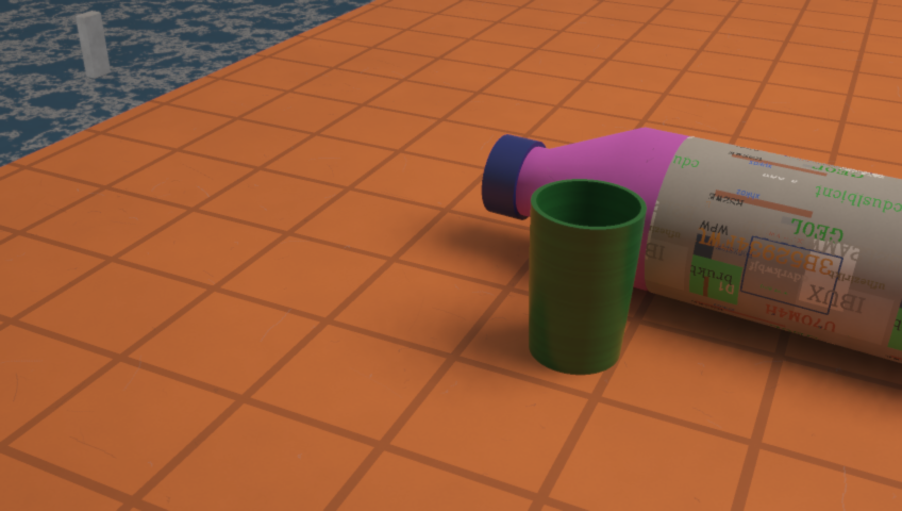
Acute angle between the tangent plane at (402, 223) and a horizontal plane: 0°
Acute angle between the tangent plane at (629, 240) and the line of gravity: 2°
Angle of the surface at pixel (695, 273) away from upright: 9°
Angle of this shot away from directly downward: 61°
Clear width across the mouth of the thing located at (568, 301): 31 mm
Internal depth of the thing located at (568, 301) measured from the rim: 49 mm
